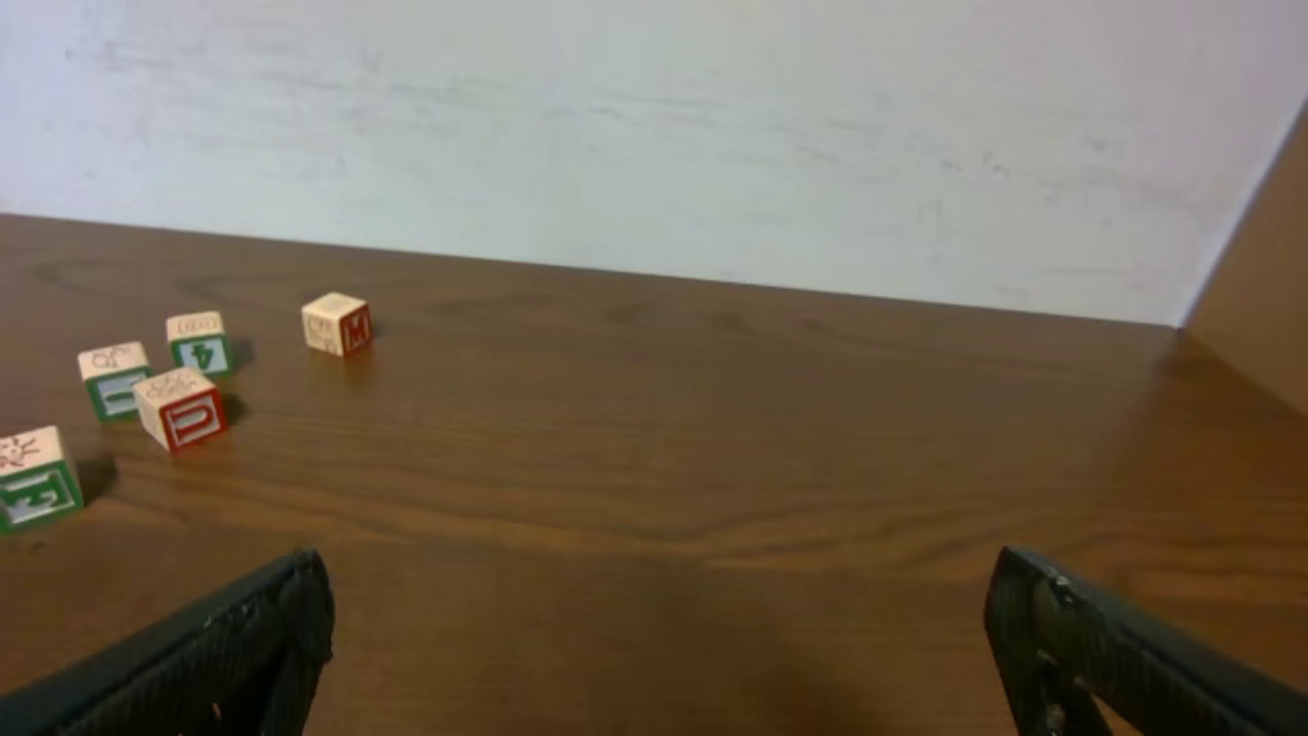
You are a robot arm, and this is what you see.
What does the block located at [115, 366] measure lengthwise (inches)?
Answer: 1.6 in
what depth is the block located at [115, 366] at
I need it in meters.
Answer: 0.363 m
